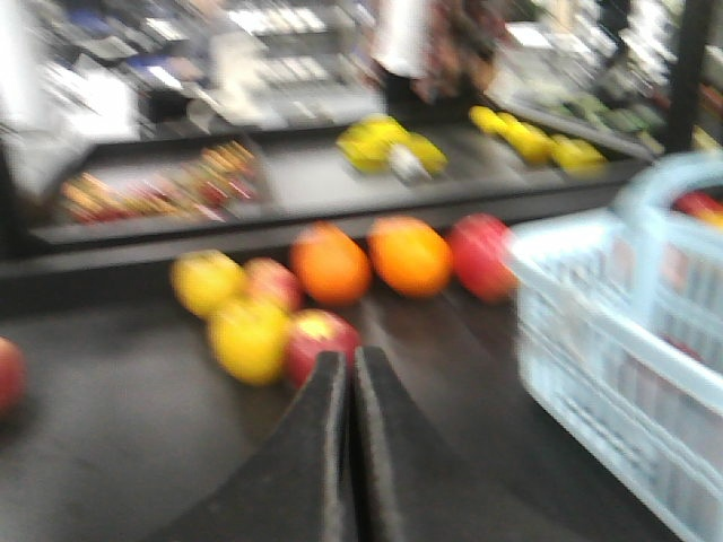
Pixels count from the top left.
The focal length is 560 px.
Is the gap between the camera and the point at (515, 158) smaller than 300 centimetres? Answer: Yes
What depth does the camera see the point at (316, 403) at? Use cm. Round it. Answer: Somewhere near 9 centimetres.
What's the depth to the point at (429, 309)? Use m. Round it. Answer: Approximately 0.72 metres.
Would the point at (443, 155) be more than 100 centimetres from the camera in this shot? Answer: Yes
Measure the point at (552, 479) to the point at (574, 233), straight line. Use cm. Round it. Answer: Straight line: 22 centimetres.
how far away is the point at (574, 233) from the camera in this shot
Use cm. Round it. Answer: The depth is 54 centimetres.
